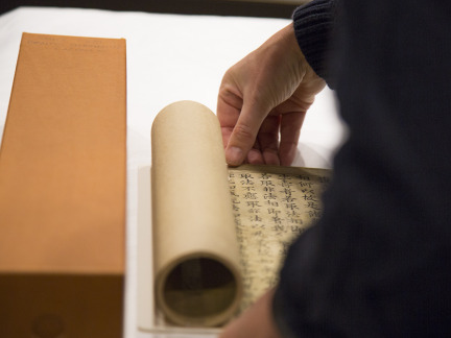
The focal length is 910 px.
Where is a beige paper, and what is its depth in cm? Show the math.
Position in the image: (193, 218)
Opposite edges: (183, 101), (202, 324)
Apparent size = √((202 − 183)² + (324 − 101)²) = 224 px
Actual size ≈ 19.0 cm
Distance = focal length × actual size ÷ apparent size = 910 × 19.0 ÷ 224 = 77.2 cm
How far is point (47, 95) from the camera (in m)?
0.848
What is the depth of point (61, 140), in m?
0.793
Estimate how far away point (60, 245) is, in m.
0.697
